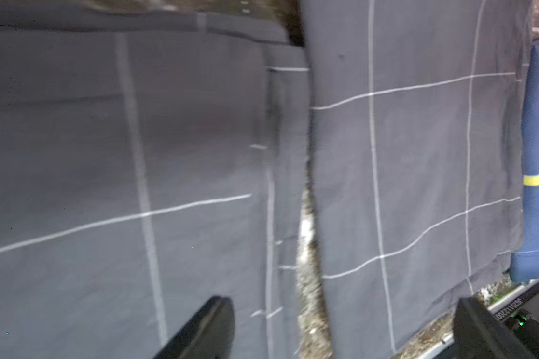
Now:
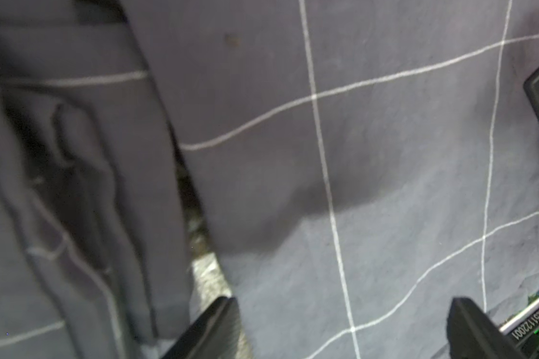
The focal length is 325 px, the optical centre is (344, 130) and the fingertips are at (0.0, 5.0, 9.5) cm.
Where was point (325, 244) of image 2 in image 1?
[369, 188]
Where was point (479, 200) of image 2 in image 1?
[462, 180]
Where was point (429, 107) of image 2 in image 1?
[430, 109]
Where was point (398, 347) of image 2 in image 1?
[410, 280]
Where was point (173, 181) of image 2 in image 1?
[306, 128]
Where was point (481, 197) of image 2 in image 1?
[464, 178]
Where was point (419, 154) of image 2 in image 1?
[424, 138]
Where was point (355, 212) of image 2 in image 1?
[388, 169]
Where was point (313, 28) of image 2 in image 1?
[375, 57]
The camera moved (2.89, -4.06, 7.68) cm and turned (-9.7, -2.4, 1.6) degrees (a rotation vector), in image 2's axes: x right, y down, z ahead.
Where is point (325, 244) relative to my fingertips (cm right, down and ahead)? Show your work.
Same point in image 1: (369, 188)
Lens distortion: small
With the camera's turn undone = (369, 188) rotated by (9.7, 2.4, -1.6) degrees = (383, 132)
Shift in y = 132 - 244 = -112 px
Pixels from centre = 132 - 130 = 2 px
Depth = (focal length * move down - pixels from centre * move ahead) / shift = (325 * (-4.06) - 2 * 7.68) / (-112) = (-1319.5 - 15.36) / (-112) = -1334.86 / (-112) = 11.9 cm
Right of the camera ≈ -0.7 cm
Down from the camera ≈ 3.9 cm
From the fingertips = (right, down, depth) - fingertips = (-0.7, 3.9, 11.9) - (0.0, 5.0, 9.5) = (-0.7, -1.1, 2.4) cm
Is that point where the fingertips would close? no
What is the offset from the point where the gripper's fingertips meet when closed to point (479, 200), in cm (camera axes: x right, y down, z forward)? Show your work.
Same point in image 1: (462, 180)
Lens distortion: small
With the camera's turn undone = (462, 180) rotated by (9.7, 2.4, -1.6) degrees = (477, 121)
Shift in y = 121 - 200 = -79 px
Pixels from centre = 121 - 130 = -9 px
Depth = (focal length * move down - pixels from centre * move ahead) / shift = (325 * (-4.06) - (-9) * 7.68) / (-79) = (-1319.5 - (-69.12)) / (-79) = -1250.38 / (-79) = 15.8 cm
Right of the camera ≈ 6.6 cm
Down from the camera ≈ 3.2 cm
From the fingertips = (right, down, depth) - fingertips = (6.6, 3.2, 15.8) - (0.0, 5.0, 9.5) = (6.6, -1.8, 6.3) cm
Is that point where the fingertips would close? no
